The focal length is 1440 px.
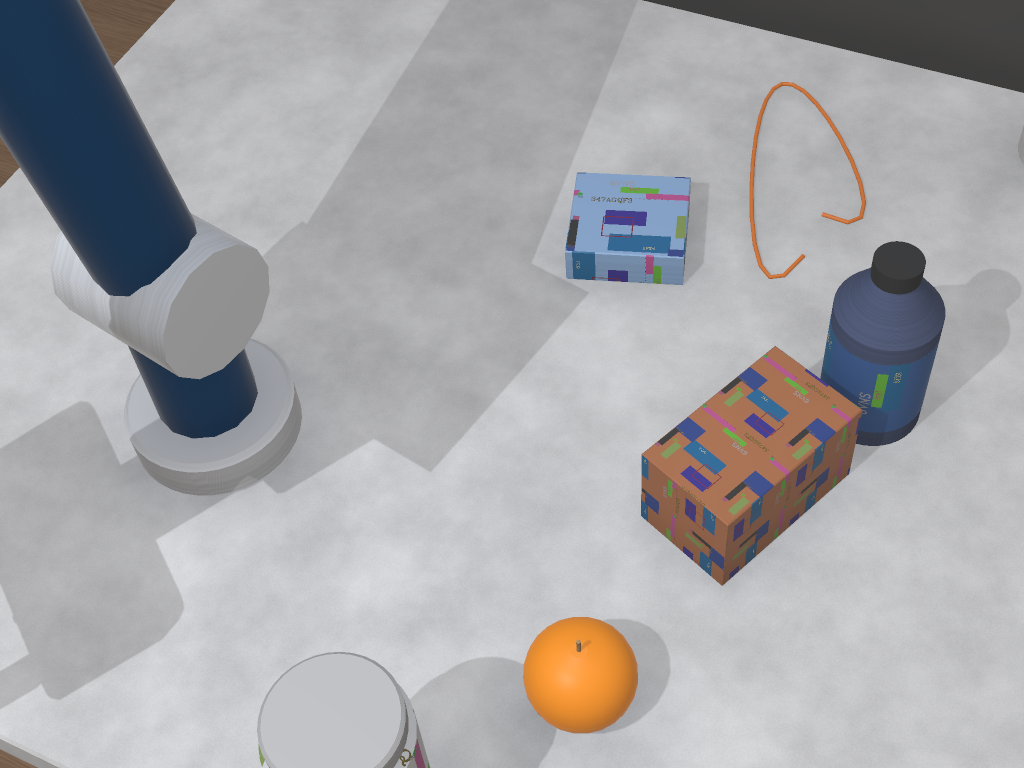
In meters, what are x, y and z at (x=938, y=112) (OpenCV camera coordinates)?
(0.329, -0.209, 1.112)

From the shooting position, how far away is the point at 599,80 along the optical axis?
1161mm

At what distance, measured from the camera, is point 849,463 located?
0.906m

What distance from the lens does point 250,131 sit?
115.2 centimetres

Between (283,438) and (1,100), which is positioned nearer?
(1,100)

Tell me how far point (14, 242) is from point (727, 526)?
600mm

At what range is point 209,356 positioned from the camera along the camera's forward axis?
848mm

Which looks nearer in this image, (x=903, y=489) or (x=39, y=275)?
(x=903, y=489)

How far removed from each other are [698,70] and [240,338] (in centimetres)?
48.5

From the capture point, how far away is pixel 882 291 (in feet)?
2.773

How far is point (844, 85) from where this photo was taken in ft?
3.733

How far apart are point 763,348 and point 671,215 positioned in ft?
0.390

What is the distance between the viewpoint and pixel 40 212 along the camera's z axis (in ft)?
3.650

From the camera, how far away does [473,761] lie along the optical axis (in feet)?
2.688

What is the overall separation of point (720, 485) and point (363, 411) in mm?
264

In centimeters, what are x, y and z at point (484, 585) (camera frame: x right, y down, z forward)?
(-1.7, 12.4, 88.8)

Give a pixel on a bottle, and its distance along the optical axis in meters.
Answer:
(885, 342), 0.852 meters

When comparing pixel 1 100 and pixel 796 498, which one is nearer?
pixel 1 100
